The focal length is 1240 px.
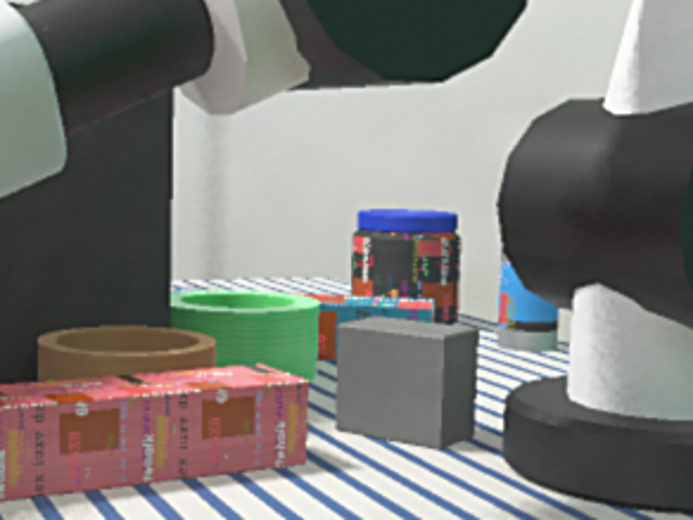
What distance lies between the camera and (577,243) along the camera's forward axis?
572 mm

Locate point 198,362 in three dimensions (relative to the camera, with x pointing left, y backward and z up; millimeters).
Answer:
(74, -618, -51)

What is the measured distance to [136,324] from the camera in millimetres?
718

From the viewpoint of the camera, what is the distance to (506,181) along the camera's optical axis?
2.007ft

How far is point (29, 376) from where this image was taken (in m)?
0.646

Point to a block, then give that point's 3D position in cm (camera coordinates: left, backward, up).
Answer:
[407, 381], at (-3.0, -63.8, -6.2)

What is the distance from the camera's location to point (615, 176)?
0.552 metres

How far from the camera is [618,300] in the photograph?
0.568 metres

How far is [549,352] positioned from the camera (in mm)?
942

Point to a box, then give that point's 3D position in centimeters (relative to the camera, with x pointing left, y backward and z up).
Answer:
(98, 433), at (10.7, -53.0, -7.5)

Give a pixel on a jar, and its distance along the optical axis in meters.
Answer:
(409, 257), 1.006 meters

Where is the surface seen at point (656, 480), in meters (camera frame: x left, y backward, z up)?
(-0.129, -0.537, -0.093)

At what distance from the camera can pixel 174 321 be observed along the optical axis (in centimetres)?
77.4
